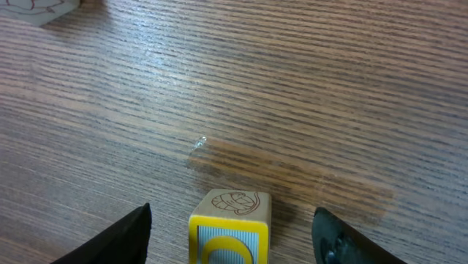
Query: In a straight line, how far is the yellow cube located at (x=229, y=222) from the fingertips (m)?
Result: My estimate: 0.013 m.
